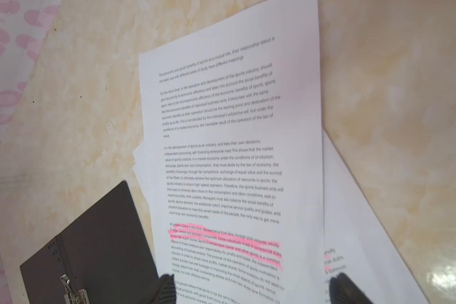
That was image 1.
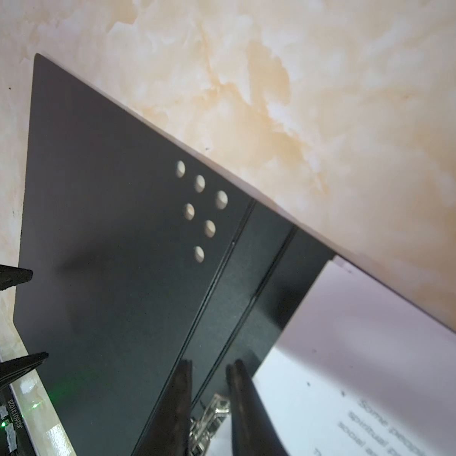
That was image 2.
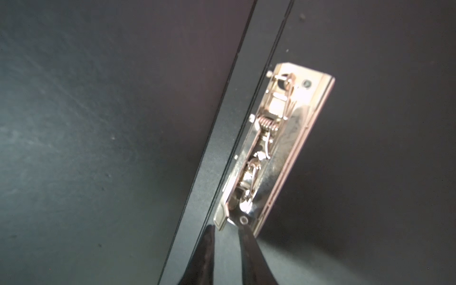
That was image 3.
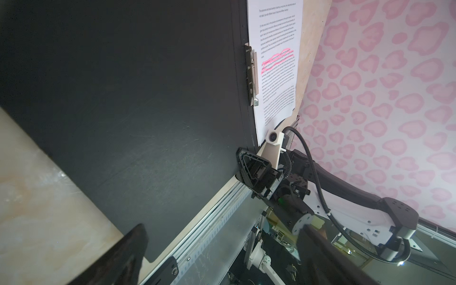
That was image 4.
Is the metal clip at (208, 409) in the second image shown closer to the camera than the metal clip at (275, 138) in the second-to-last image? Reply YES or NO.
NO.
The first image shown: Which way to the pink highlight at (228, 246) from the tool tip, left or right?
Left.
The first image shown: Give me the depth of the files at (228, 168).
~8.3 inches.
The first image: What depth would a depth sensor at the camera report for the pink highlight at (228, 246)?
~8.7 inches.
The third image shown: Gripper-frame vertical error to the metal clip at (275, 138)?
Up by 2.0 inches.
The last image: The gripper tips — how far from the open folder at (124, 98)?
~5.6 inches.
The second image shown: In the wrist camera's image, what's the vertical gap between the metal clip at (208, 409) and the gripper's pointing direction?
Down by 2.2 inches.
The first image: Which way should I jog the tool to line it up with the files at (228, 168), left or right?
Left.
